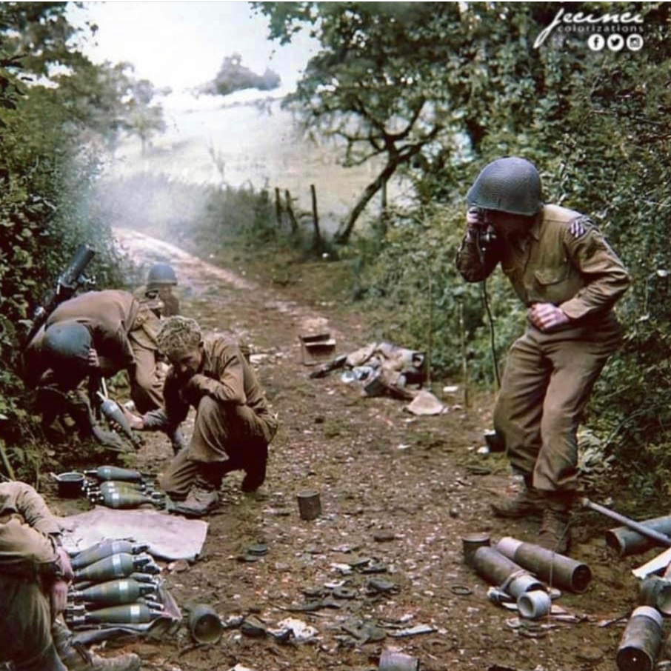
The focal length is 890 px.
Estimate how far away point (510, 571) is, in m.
4.477
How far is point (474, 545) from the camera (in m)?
4.801
